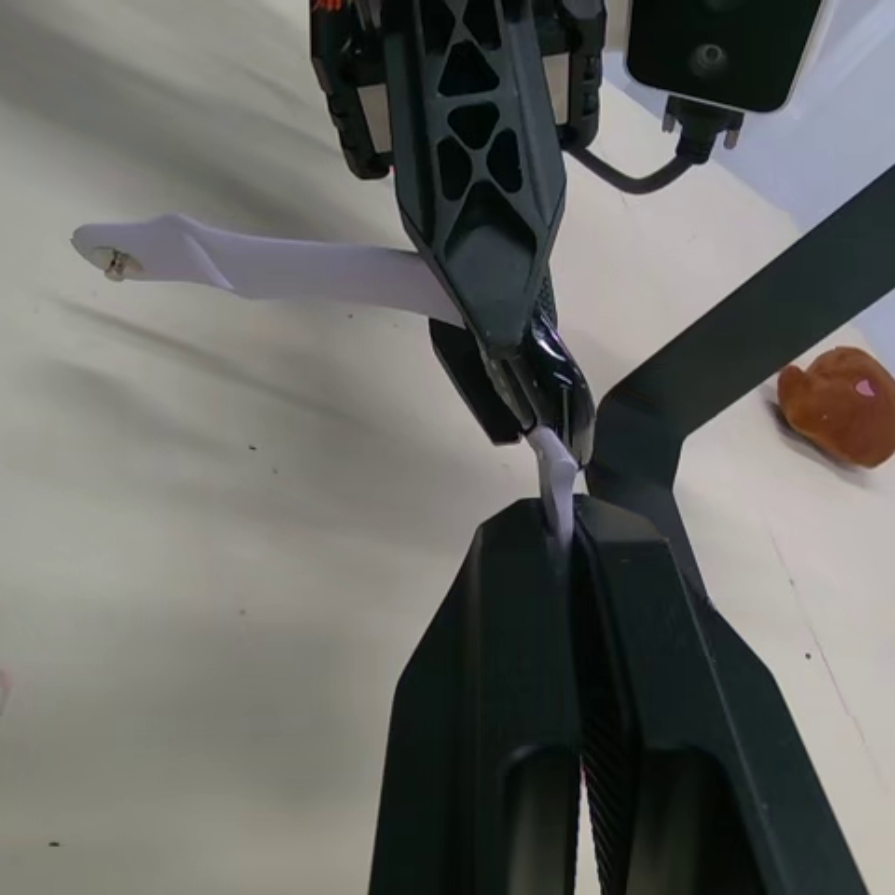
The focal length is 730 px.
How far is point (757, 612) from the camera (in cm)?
31.6
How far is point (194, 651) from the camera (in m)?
0.155
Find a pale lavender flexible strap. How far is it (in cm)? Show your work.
Pixel: (172, 247)
Opposite edges: (263, 299), (272, 240)
Size in the image = sqrt((272 - 263)**2 + (299 - 240)**2) = 60 px
True size ~ 1.1 cm
Distance = focal length * true size / size in the image = 730 * 1.1 / 60 = 13.4 cm
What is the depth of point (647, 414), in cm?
30.4
